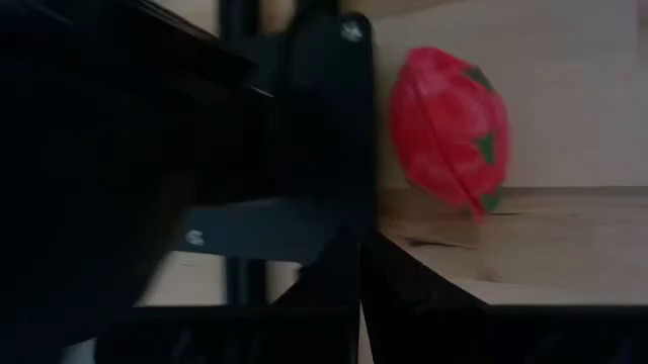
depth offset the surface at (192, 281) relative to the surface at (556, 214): 8.1 centimetres.
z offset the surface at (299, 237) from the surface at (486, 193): 4.1 centimetres.
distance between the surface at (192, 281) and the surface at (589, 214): 23.0 centimetres.
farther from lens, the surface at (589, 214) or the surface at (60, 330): The surface at (589, 214).
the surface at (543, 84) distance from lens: 14.4 centimetres.
